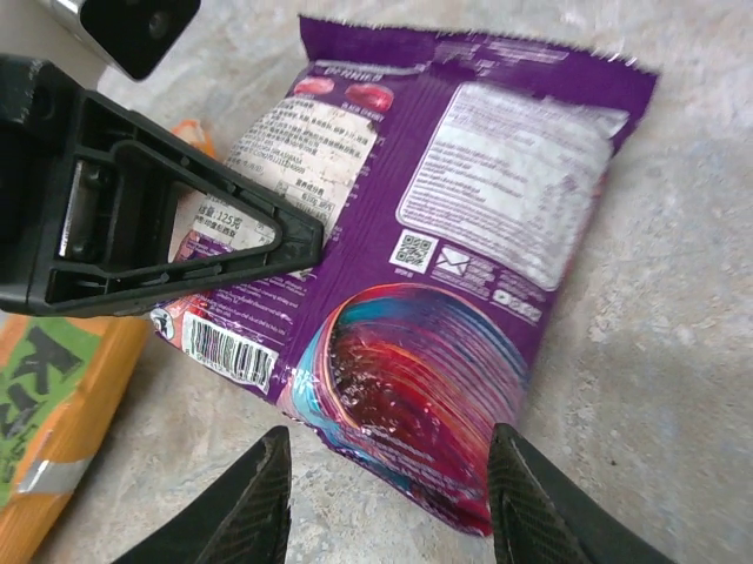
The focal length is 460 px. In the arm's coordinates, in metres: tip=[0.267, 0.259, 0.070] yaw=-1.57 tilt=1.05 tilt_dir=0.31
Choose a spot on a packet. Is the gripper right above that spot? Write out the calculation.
Packet: at (448, 155)
Where the gripper would land: (452, 471)
Offset right in the image ≈ 0.013 m
Offset up in the image ≈ 0.092 m
Image right, in the arm's axes = (cos(yaw), sin(yaw)) = (cos(-1.57), sin(-1.57)) = (0.001, -1.000)
Image up, in the arm's axes = (-sin(yaw), cos(yaw)) = (1.000, 0.001)
Move = offset right × image right + offset up × image up = 0.013 × (0.001, -1.000) + 0.092 × (1.000, 0.001) = (0.092, -0.013) m
New position = tip + move = (0.267, 0.259) + (0.092, -0.013) = (0.359, 0.246) m
Distance to move = √(0.092² + (-0.013)²) = 0.093 m
Lined up (within 0.02 m)? 0.093 ≥ 0.02, so no
